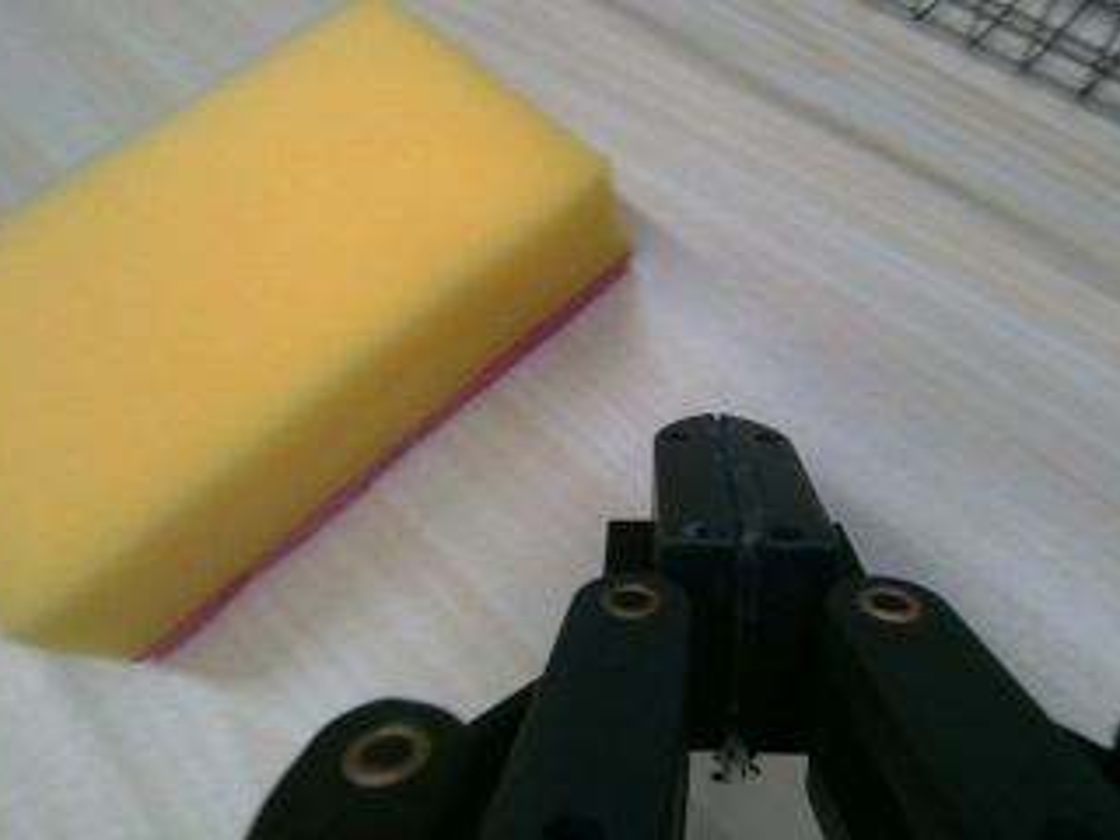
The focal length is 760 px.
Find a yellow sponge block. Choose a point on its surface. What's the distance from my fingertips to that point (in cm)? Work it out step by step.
Where the fingertips would meet: at (698, 478), depth: about 11.2 cm
Yellow sponge block: at (190, 341), depth: about 11.7 cm
Forward = object depth - fingertip depth = 11.7 - 11.2 = 0.5 cm
Right of the fingertips: about -7.8 cm
Down from the fingertips: about -2.1 cm
Total distance = sqrt(forward^2 + right^2 + down^2) = sqrt(0.5^2 + (-7.8)^2 + (-2.1)^2) = 8.1 cm
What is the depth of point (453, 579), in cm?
12.8
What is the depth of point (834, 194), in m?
0.153
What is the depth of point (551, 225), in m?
0.125
